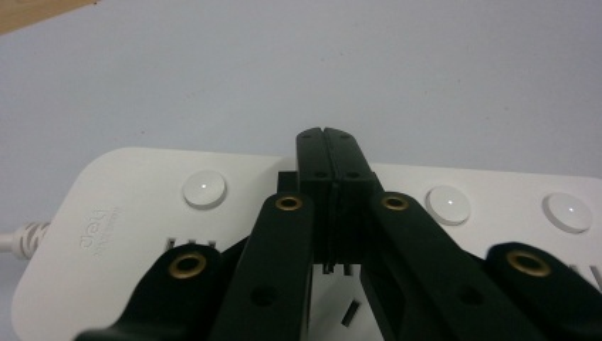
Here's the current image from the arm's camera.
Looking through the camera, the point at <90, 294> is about 0.087 m away.
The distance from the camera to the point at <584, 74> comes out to 0.203 m.
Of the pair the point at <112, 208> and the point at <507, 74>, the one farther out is the point at <507, 74>.
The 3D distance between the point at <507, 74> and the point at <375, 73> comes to 0.088 m.
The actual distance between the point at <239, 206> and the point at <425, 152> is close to 0.106 m.
